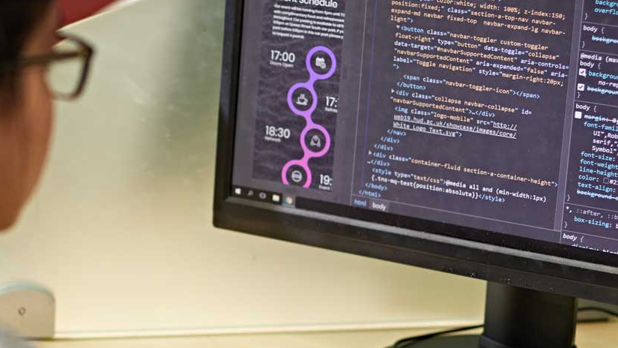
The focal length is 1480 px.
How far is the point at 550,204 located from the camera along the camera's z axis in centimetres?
135

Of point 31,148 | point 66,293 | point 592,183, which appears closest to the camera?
point 31,148

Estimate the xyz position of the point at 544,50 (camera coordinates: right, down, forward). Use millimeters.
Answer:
(205, -108, 1317)

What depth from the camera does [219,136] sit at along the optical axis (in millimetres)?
1451

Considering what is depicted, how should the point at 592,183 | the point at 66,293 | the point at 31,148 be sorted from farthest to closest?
the point at 66,293, the point at 592,183, the point at 31,148

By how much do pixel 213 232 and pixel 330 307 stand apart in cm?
15

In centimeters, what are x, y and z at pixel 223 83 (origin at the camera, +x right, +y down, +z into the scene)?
(-8, -9, 144)

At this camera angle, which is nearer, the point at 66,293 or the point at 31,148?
the point at 31,148

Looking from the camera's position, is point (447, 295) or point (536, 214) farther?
point (447, 295)

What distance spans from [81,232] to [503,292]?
45cm

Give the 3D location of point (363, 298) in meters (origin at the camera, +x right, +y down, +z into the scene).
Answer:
(0.06, 0.13, 1.60)

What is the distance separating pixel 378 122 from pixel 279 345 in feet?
0.97

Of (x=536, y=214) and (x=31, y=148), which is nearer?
(x=31, y=148)

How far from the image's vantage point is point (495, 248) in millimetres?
1378

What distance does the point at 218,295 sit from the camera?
1586 millimetres

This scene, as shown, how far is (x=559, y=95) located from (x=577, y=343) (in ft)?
1.15

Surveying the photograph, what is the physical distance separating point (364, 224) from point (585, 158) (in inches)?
8.6

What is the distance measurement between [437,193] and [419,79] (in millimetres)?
108

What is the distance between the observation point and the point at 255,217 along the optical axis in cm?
146

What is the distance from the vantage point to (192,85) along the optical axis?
1548mm

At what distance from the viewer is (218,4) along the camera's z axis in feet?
5.04

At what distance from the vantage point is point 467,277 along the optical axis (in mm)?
1548

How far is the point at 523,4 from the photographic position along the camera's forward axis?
1.31m
